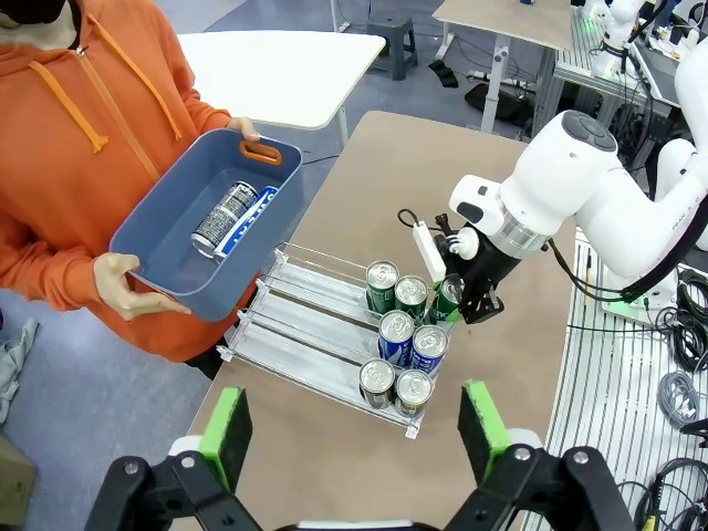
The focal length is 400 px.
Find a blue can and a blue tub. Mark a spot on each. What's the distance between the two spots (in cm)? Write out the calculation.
Blue can: at (396, 325), depth ≈ 57.1 cm
Blue tub: at (210, 287), depth ≈ 48.2 cm
Gap in the image plane ≈ 25.0 cm
Depth gap = 57.1 - 48.2 = 8.9 cm
Total distance = √(gap in the image plane² + depth gap²) = √(25.0² + 8.9²) = 26.5 cm
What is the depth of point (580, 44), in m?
1.535
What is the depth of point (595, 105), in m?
1.909
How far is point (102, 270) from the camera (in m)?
0.458
